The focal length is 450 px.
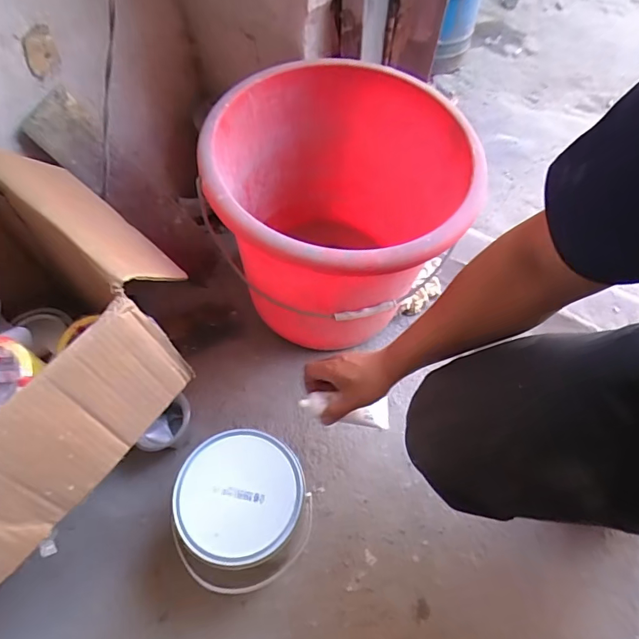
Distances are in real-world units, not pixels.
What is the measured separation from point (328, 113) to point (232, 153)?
0.175 m

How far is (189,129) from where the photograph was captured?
826 millimetres

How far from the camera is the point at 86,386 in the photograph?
0.444 meters

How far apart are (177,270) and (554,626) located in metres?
0.689

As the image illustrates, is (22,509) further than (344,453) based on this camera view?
No

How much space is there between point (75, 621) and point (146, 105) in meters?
0.780

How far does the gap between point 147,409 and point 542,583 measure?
58.6 centimetres

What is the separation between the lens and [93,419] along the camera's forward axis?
17.89 inches

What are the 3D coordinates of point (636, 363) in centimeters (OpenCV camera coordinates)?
(28.5, 4.0, 40.7)

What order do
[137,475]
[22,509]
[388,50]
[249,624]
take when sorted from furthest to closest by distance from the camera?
[388,50]
[137,475]
[249,624]
[22,509]

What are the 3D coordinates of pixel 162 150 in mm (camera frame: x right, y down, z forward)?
(-293, -314, 845)

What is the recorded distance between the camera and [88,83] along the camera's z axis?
0.652m

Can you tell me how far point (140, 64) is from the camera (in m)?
0.700

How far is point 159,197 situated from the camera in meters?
0.790

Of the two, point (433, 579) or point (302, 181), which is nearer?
point (433, 579)

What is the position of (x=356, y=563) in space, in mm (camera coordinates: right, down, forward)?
(53, 351, 652)

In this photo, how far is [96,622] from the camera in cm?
61.6

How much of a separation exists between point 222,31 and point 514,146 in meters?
0.944

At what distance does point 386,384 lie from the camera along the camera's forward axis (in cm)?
56.7

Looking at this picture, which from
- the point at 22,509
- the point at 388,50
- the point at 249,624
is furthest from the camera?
the point at 388,50

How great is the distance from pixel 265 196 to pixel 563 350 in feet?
1.784

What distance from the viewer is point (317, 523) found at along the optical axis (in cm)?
67.4

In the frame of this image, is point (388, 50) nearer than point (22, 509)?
No
